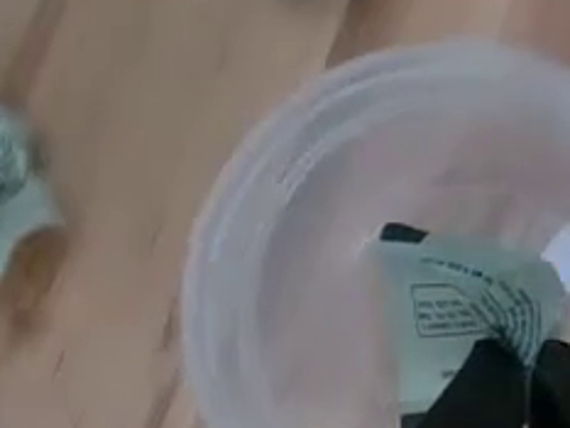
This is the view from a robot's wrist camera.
* **additional distance point (108, 177) beyond point (377, 211) (cm):** 3.4
* **point (179, 20) distance from lens (cm):** 24.8
* **estimated depth of point (42, 270) (cm):** 25.2
* **lens-to-point (551, 174) distance (cm):** 19.8
* **point (223, 59) distance to camera (cm):** 24.0
